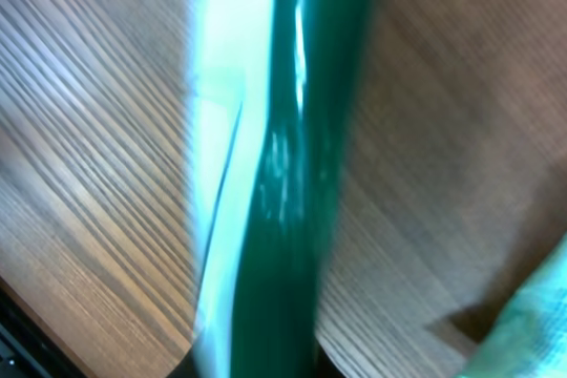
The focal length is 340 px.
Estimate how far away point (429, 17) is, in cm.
16.6
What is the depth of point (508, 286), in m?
0.187
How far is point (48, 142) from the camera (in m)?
0.234
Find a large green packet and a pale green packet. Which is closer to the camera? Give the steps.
Large green packet: pixel (264, 266), depth: about 21.9 cm
Pale green packet: pixel (539, 344), depth: about 16.6 cm
Compare the depths: 16.6 < 21.9
Answer: pale green packet
